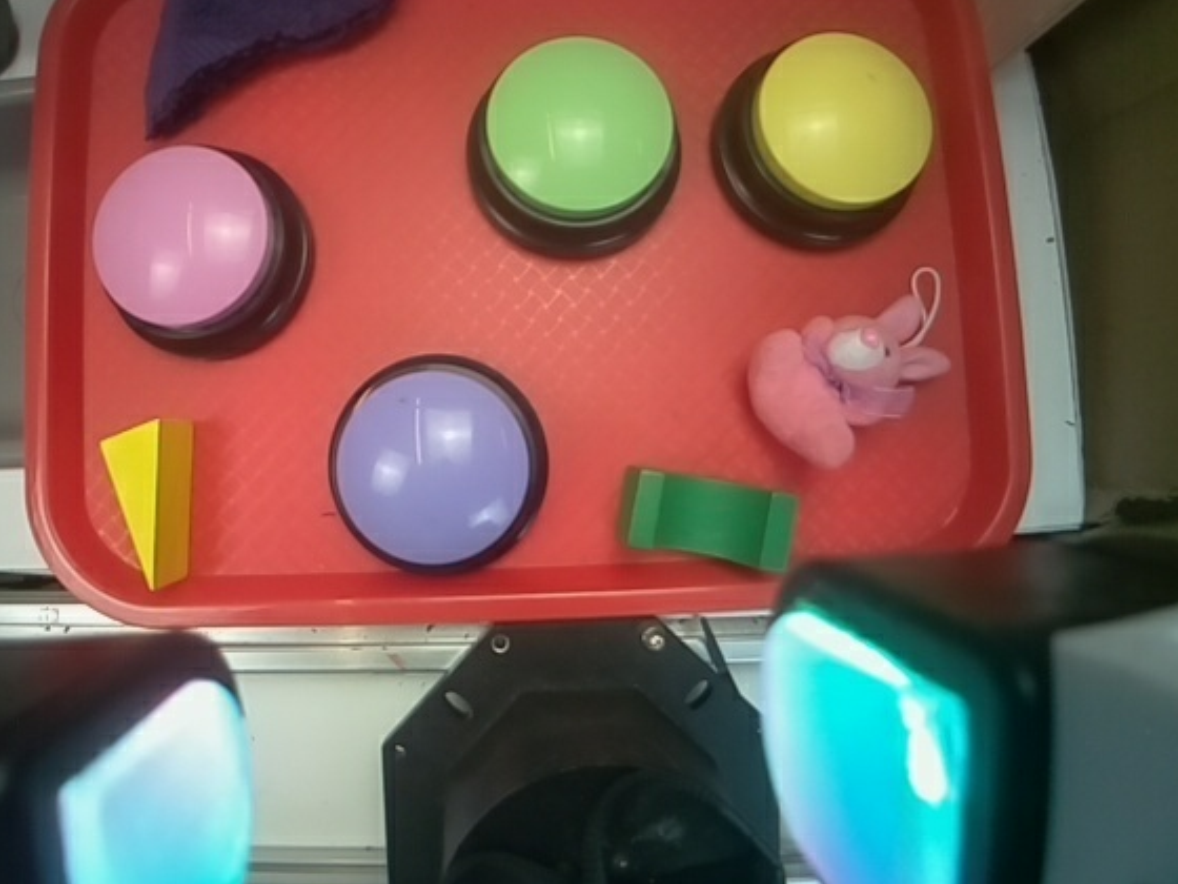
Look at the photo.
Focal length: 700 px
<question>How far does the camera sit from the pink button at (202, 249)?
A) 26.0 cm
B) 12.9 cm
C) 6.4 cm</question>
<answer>A</answer>
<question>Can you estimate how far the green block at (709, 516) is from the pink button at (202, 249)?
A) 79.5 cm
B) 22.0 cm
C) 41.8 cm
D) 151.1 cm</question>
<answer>B</answer>
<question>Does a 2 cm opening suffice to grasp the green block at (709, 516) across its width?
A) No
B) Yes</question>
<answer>A</answer>
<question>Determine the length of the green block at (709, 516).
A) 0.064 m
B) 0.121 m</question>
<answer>A</answer>
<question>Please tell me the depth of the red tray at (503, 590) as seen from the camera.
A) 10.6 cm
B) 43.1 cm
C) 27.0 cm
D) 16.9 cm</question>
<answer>C</answer>
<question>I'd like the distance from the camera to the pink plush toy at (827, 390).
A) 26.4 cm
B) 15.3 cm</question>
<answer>A</answer>
